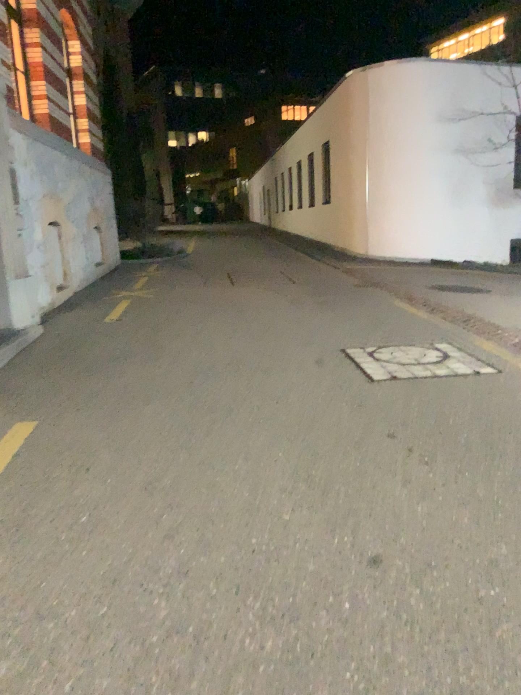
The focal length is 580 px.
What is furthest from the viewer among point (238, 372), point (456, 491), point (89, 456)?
point (238, 372)

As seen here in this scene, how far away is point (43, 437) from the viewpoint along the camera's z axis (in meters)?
3.73

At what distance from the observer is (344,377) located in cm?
478

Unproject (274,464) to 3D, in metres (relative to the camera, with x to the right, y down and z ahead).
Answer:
(0.08, 0.70, 3.26)

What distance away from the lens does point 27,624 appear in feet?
6.72

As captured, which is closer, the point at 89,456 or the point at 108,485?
the point at 108,485

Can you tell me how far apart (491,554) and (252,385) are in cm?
253

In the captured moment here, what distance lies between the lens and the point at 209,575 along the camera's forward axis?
2277 millimetres

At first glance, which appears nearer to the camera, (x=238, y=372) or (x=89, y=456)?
(x=89, y=456)

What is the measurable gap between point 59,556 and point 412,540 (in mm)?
1506

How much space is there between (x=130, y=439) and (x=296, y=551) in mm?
1598

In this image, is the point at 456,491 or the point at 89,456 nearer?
the point at 456,491

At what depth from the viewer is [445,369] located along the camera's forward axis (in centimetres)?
471

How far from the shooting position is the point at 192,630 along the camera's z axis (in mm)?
1980

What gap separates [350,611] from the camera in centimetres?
209

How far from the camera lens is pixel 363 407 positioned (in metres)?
4.14

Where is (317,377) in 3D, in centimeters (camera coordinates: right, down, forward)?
(48, 31, 480)

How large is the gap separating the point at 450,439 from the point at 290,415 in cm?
108

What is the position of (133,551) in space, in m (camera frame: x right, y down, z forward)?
(-0.54, 0.90, 2.45)

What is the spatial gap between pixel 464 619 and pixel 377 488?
3.10 ft

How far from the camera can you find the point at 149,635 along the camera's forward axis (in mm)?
1958

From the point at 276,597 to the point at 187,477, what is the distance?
1082mm

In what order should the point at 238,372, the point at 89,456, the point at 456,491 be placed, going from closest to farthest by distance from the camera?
1. the point at 456,491
2. the point at 89,456
3. the point at 238,372
